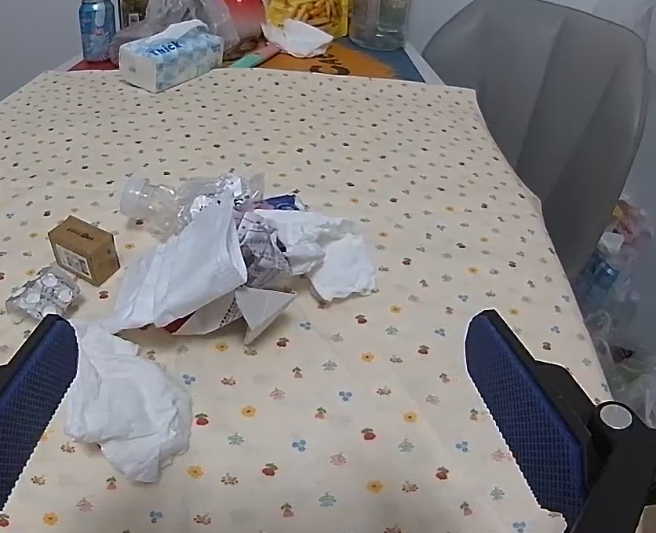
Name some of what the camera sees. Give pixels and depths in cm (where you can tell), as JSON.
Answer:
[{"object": "can", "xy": [97, 29], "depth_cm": 68.6}, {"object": "tissue box", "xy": [172, 54], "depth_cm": 59.9}, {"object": "flower-dotted cloth", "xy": [270, 504], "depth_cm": 21.8}, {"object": "foil blister pack", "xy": [44, 293], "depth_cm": 27.2}, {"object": "clear plastic cup", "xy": [152, 199]}, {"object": "small brown box", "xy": [83, 249], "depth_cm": 30.1}]

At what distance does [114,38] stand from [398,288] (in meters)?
0.681

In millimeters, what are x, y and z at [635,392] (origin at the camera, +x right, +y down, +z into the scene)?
(729, 328, 950)

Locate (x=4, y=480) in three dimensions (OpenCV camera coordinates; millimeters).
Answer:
(-57, 43, 68)

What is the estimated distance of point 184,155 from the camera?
480 millimetres

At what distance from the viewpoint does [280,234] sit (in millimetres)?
331

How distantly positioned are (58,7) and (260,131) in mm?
942

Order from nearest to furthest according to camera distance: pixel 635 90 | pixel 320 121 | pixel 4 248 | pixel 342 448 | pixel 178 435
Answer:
pixel 178 435 < pixel 342 448 < pixel 4 248 < pixel 320 121 < pixel 635 90

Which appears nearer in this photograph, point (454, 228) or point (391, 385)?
point (391, 385)

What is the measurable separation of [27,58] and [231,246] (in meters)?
1.278

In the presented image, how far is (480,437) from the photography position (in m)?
0.257

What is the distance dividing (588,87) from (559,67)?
80 millimetres

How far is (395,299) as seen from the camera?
13.48 inches

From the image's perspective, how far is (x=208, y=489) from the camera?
0.220 meters

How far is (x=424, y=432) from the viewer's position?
0.258 metres

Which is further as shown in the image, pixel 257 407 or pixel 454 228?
pixel 454 228

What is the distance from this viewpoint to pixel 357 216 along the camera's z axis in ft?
1.373

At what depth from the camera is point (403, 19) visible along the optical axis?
88.3 centimetres
